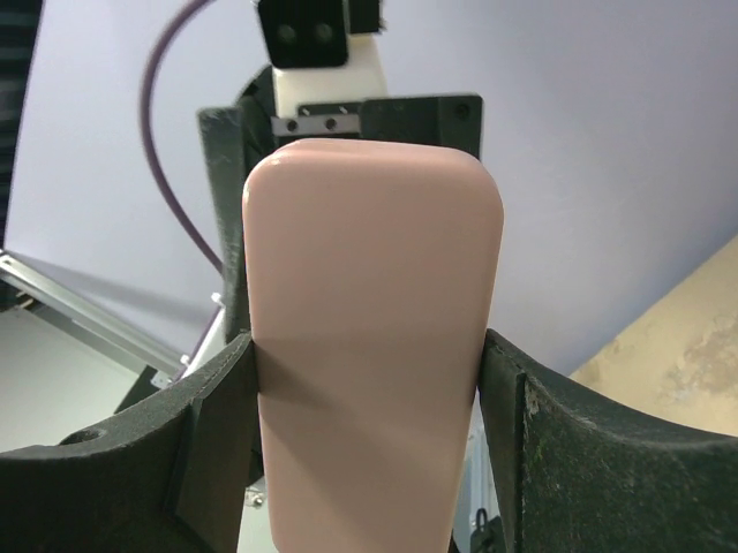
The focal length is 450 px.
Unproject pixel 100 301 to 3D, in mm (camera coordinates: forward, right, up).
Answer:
(858, -527, -35)

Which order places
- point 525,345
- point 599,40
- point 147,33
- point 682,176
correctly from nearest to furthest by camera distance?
point 599,40 < point 682,176 < point 147,33 < point 525,345

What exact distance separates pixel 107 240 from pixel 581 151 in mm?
761

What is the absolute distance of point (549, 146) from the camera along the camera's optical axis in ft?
1.849

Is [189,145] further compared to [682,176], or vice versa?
[189,145]

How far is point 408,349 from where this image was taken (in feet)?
0.405

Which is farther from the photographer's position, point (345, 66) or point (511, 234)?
point (511, 234)

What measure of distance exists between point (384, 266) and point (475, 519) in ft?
2.190

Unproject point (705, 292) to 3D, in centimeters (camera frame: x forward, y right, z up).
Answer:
(54.2, 39.8, -1.1)

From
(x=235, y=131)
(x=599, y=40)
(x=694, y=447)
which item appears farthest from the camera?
(x=599, y=40)

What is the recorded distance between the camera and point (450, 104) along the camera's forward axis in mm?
219

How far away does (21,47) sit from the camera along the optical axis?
1.905m

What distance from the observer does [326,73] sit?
9.32 inches

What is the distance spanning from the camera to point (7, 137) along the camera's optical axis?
2.096 metres

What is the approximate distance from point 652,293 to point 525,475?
2.078 feet

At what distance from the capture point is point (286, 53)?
22.4 cm

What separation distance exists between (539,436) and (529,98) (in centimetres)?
53.7

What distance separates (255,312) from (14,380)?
3.111 metres

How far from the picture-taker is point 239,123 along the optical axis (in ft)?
0.710

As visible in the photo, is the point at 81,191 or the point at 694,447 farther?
the point at 81,191

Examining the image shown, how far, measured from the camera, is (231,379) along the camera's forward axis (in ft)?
0.360

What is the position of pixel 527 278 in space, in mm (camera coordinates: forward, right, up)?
(656, 219, 7)

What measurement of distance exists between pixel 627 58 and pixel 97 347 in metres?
3.115
